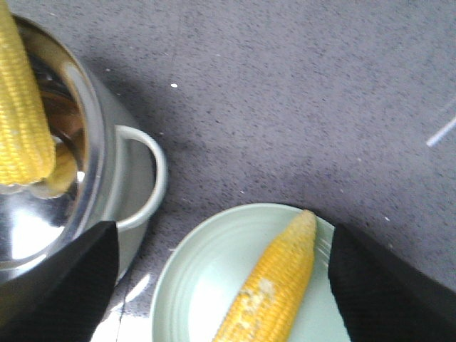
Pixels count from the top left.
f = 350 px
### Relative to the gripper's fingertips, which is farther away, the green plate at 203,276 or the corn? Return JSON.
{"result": "green plate"}

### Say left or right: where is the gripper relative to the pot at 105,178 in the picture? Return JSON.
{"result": "right"}

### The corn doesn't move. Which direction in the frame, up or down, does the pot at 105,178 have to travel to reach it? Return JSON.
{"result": "down"}

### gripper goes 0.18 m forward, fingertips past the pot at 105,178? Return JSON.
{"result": true}

